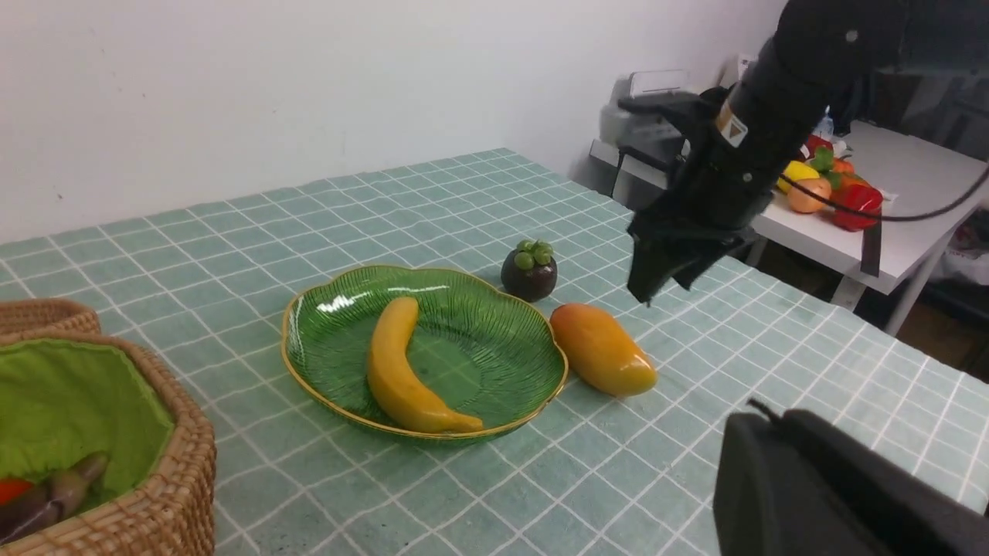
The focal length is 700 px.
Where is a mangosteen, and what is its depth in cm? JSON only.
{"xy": [527, 269], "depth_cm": 79.7}
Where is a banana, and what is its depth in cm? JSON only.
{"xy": [413, 406], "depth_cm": 56.1}
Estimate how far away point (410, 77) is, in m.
1.049
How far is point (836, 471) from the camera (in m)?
0.092
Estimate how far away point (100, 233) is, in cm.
76.8
